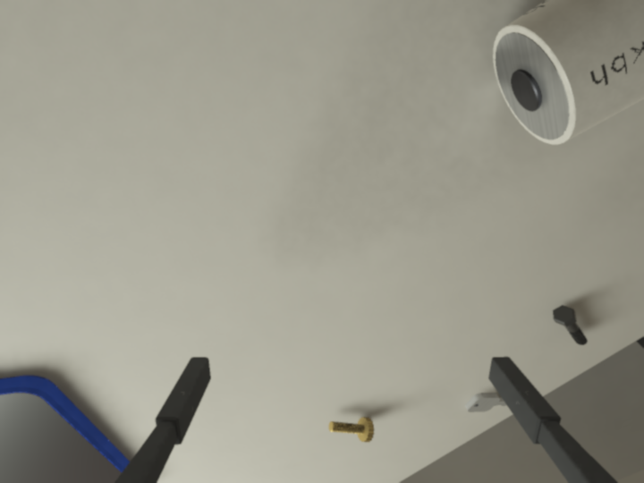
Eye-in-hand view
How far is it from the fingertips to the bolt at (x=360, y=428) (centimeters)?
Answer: about 12.7 cm
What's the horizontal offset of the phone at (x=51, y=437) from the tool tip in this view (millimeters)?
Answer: 148 mm to the left
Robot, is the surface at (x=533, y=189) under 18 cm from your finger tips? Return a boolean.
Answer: true
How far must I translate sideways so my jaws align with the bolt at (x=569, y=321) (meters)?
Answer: 0.116 m to the right
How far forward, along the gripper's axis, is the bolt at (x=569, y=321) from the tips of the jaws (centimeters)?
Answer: about 5.3 cm
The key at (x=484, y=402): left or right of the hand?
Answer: right
